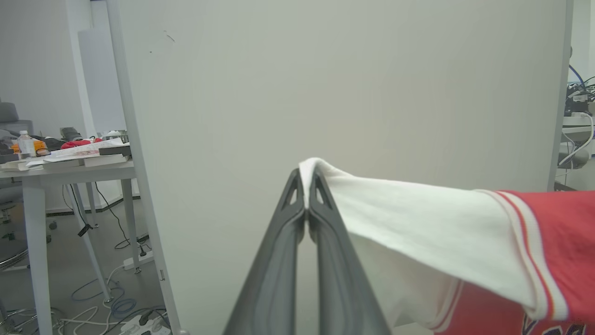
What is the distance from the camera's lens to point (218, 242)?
614 millimetres

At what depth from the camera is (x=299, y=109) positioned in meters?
0.558

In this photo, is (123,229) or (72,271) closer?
(72,271)

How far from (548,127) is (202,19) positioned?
0.976 meters

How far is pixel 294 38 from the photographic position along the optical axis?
53.1 centimetres

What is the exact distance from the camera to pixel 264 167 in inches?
23.03

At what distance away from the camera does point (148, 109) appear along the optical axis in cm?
52.5

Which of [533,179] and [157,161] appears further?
[533,179]

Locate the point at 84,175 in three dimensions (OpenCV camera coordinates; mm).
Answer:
(-647, 48, 669)

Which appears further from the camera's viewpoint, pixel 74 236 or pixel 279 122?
pixel 74 236

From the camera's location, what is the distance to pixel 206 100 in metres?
0.539

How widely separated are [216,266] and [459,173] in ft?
2.390

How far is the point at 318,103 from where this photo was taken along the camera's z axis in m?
0.561

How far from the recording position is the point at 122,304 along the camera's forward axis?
1105 millimetres

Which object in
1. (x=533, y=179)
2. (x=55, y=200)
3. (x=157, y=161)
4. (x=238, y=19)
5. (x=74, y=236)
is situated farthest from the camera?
(x=55, y=200)

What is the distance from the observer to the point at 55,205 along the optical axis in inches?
93.52

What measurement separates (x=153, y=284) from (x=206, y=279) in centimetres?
90.8

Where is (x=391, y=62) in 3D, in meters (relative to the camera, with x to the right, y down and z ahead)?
(0.234, -0.240, 0.558)

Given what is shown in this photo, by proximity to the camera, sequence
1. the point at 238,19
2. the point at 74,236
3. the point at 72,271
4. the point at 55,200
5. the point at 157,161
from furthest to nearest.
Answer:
the point at 55,200, the point at 74,236, the point at 72,271, the point at 157,161, the point at 238,19

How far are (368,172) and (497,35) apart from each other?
0.491 m

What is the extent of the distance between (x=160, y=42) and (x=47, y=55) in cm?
253.8

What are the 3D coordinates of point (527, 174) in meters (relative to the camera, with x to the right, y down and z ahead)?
(0.682, 0.044, 0.641)

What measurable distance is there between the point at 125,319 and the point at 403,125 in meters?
1.421
